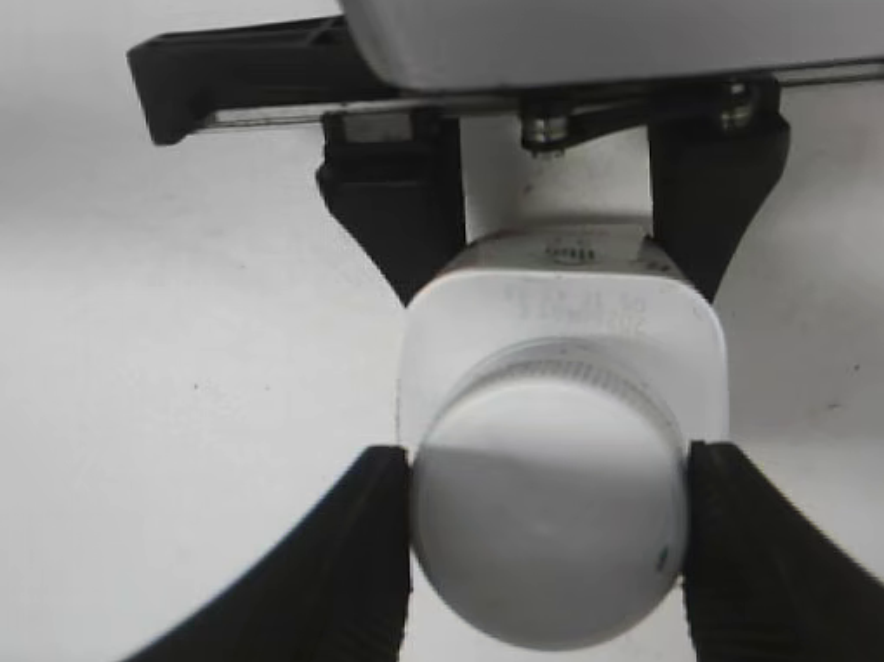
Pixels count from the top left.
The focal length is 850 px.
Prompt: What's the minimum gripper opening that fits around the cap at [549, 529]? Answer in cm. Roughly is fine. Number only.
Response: 4

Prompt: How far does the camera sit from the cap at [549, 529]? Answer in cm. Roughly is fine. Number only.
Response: 11

